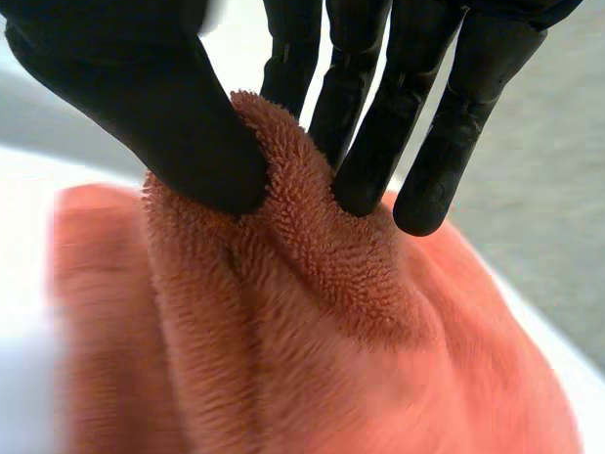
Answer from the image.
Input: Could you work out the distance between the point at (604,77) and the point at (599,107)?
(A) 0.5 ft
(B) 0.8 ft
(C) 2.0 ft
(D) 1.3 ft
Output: (A)
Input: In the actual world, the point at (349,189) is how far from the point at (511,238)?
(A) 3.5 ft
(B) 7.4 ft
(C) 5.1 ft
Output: (B)
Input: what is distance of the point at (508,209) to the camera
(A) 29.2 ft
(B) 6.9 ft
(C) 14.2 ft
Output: (B)
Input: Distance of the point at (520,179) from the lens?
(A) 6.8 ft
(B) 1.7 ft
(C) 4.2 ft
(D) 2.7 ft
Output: (A)
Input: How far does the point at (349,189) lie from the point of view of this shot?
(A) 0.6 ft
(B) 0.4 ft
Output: (B)
